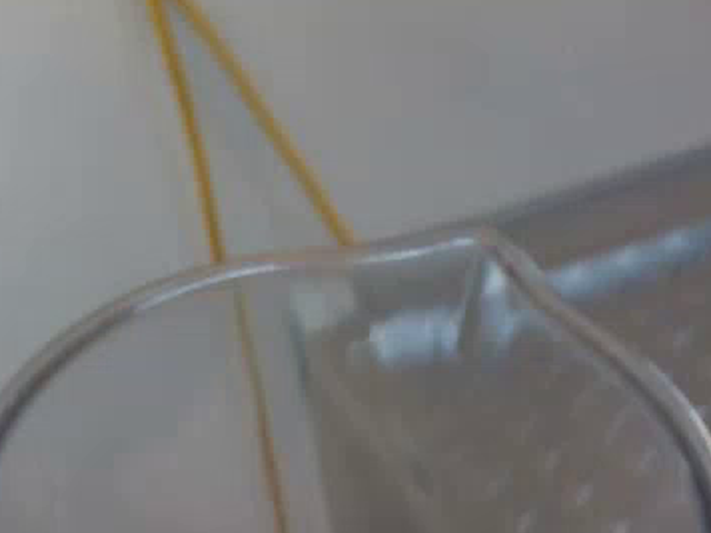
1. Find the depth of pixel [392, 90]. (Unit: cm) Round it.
approx. 114 centimetres
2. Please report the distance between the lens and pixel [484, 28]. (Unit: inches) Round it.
approx. 45 inches
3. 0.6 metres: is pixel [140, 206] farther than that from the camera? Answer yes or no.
yes
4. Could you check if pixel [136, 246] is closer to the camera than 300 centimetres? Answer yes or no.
yes
